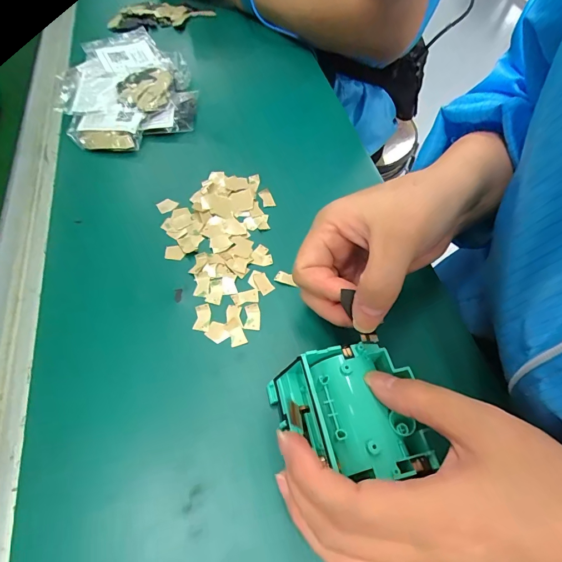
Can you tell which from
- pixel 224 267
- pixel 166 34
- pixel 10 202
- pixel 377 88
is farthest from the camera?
pixel 377 88

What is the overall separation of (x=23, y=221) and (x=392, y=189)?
295 millimetres

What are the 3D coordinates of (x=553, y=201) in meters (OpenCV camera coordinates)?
(0.137, -0.040, 0.185)

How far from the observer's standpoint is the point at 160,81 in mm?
386

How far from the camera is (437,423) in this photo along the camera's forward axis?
0.591 feet

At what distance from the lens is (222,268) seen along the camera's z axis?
292mm

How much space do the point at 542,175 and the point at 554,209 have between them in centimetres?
1.8

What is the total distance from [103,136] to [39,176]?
6.9 cm

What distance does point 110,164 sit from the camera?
35.5 centimetres

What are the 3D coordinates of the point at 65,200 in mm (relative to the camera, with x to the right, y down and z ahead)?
(-192, -72, 329)

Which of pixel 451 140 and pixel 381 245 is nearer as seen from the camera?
pixel 381 245

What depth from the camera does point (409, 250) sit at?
0.667 feet

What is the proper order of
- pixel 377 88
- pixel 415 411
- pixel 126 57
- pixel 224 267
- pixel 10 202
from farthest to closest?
1. pixel 377 88
2. pixel 126 57
3. pixel 10 202
4. pixel 224 267
5. pixel 415 411

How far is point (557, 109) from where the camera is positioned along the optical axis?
0.592 ft

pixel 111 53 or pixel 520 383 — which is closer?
pixel 520 383

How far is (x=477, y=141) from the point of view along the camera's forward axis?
0.892 feet

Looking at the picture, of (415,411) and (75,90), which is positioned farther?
(75,90)

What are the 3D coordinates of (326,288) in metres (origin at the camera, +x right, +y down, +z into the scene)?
(0.028, 0.005, 0.226)

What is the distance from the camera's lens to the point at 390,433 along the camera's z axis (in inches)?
7.68

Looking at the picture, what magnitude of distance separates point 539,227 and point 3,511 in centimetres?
32.1

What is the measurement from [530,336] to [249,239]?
20.7 cm

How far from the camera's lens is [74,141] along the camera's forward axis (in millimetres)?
362

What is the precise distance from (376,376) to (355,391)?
0.62 inches
